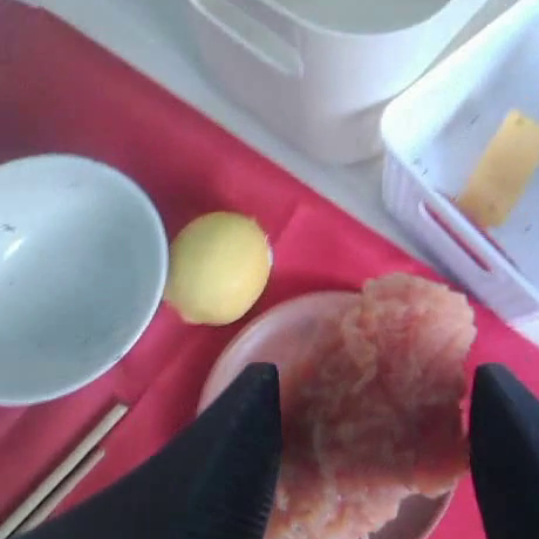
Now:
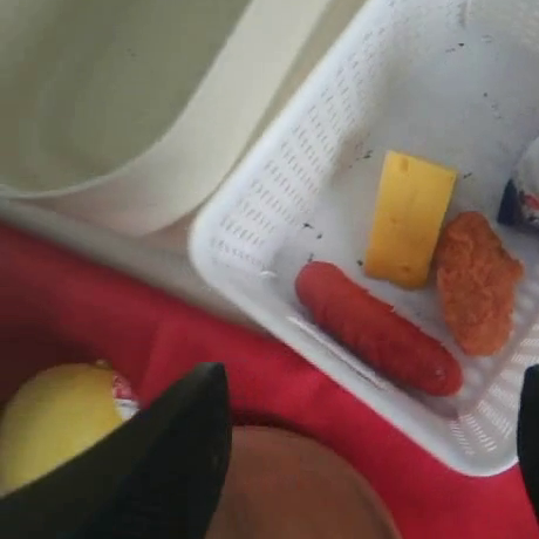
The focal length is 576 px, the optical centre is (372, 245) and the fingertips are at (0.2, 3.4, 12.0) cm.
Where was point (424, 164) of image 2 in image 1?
[534, 123]
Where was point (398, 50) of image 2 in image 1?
[520, 46]
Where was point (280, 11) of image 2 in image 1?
out of view
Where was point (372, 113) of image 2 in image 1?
[488, 87]
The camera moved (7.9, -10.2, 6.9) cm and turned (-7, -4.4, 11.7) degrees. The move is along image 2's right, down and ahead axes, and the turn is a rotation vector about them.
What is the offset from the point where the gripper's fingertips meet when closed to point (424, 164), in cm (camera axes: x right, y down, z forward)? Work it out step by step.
Same point in image 1: (534, 123)
Lens distortion: small
Without the rotation = (534, 123) rotated by (7, 4.4, -11.7) degrees = (552, 6)
Parallax in y = 6 - 164 = -158 px
Pixels from centre = 6 - 245 = -239 px
Depth = (focal length * move down - pixels from centre * move ahead) / parallax = (576 * (-10.2) - (-239) * 6.9) / (-158) = (-5875.2 - (-1649.1)) / (-158) = -4226.1 / (-158) = 26.7 cm
Right of the camera = (x - centre x) * depth / focal length = (424 - 372) * 26.7 / 576 = 2.4 cm
Down from the camera = (y - centre y) * depth / focal length = (164 - 245) * 26.7 / 576 = -3.8 cm
From the fingertips = (right, down, depth) - fingertips = (2.4, -3.8, 26.7) - (0.2, 3.4, 12.0) = (2.2, -7.2, 14.7) cm
Between the fingers? no
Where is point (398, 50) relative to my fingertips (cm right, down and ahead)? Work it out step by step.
Same point in image 1: (520, 46)
Lens distortion: small
Without the rotation = (520, 46) rotated by (7, 4.4, -11.7) degrees = (523, -75)
Parallax in x = 523 - 398 = 125 px
Pixels from centre = 523 - 372 = 151 px
Depth = (focal length * move right - pixels from centre * move ahead) / parallax = (576 * 7.9 - 151 * 6.9) / 125 = (4550.4 - 1041.9) / 125 = 3508.5 / 125 = 28.1 cm
Right of the camera = (x - centre x) * depth / focal length = (398 - 372) * 28.1 / 576 = 1.3 cm
Down from the camera = (y - centre y) * depth / focal length = (50 - 245) * 28.1 / 576 = -9.5 cm
From the fingertips = (right, down, depth) - fingertips = (1.3, -9.5, 28.1) - (0.2, 3.4, 12.0) = (1.1, -12.9, 16.1) cm
Between the fingers? no
